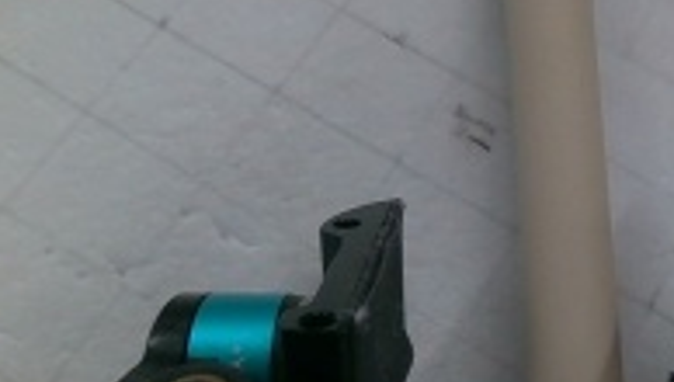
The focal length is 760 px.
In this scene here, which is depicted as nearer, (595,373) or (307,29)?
(595,373)

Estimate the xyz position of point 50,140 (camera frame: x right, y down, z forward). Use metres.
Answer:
(-0.045, -0.008, 0.133)

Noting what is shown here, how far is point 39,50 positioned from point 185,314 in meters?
0.076

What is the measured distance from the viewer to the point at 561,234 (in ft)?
0.381

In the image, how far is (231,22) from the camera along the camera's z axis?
13.9 cm

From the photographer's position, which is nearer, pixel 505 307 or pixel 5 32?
pixel 505 307

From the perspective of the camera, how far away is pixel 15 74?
13.8 cm

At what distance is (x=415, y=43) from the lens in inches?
5.30

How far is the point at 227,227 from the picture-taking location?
0.409ft

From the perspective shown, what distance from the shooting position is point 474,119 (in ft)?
0.421

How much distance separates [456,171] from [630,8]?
0.154 feet

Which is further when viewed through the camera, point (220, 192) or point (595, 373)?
point (220, 192)

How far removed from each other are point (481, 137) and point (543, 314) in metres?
0.033

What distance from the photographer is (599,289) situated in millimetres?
112

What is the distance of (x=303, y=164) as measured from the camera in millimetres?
128

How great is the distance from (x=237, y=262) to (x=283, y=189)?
0.045 feet

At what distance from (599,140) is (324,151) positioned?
0.046m

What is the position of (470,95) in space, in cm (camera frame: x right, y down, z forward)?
(2.3, -1.7, 13.0)

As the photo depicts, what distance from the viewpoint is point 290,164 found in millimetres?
128

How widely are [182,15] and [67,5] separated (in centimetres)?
2.0

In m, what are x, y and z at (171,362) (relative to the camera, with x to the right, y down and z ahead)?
(-0.016, 0.017, 0.079)
